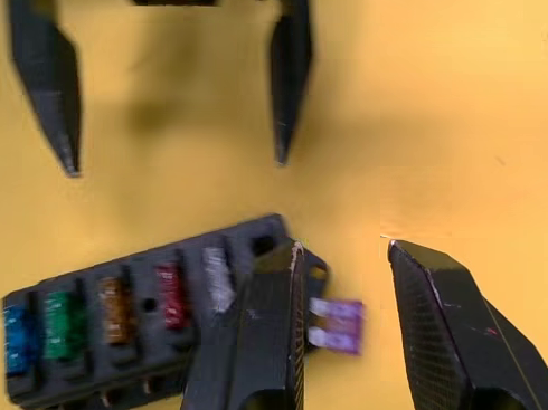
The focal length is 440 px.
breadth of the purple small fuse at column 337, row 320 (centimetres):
1.8
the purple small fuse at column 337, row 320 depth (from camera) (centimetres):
14.6
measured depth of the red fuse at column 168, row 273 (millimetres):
152
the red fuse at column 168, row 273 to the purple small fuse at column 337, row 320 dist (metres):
0.061
